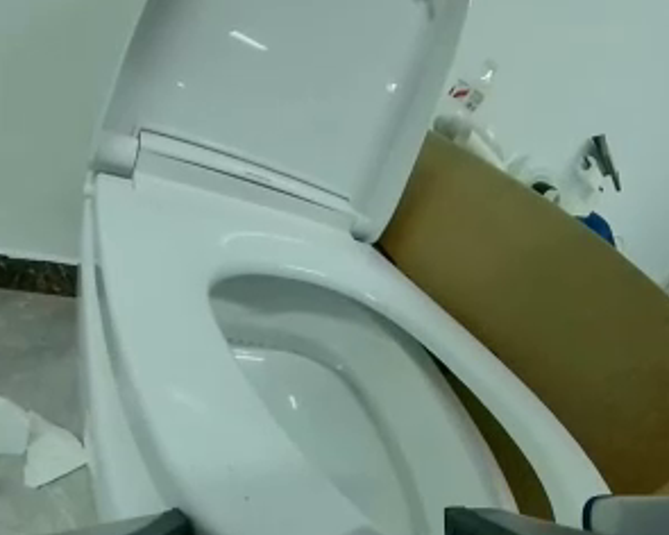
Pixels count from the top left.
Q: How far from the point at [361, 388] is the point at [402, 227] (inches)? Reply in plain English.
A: The distance is about 10 inches.
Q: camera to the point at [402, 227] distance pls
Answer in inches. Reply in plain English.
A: Around 21 inches.
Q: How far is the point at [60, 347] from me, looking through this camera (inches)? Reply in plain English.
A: About 22 inches from the camera.
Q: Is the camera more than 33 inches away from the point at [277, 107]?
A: no
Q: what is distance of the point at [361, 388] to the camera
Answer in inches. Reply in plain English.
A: Approximately 16 inches.
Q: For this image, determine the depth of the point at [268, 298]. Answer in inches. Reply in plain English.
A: It's roughly 15 inches from the lens.
